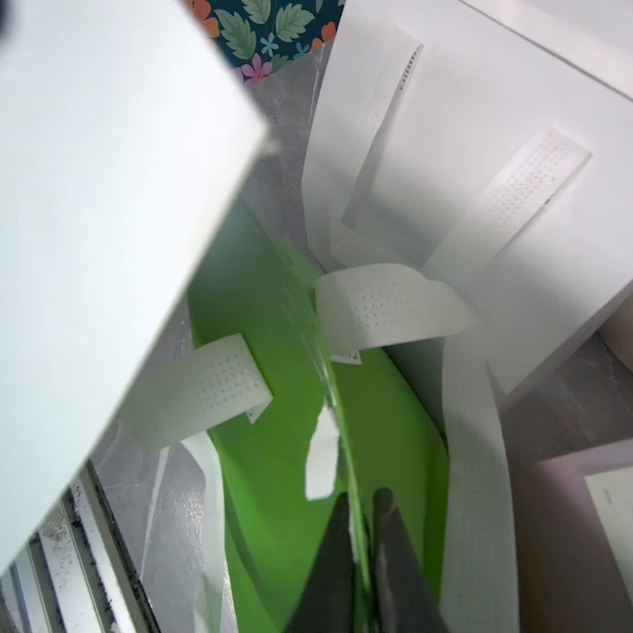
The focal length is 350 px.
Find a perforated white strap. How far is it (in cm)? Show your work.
Pixel: (544, 165)
Endpoints: (485, 190), (522, 227)
Size in pixels = √((522 - 485)² + (227 - 190)²) = 52 px
Real size ≈ 2.4 cm
Distance = focal length × real size / size in pixels = 350 × 2.4 / 52 = 16.2 cm
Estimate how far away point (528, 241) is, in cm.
16.2
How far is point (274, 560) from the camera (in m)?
0.078
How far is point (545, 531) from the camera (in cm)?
16.2
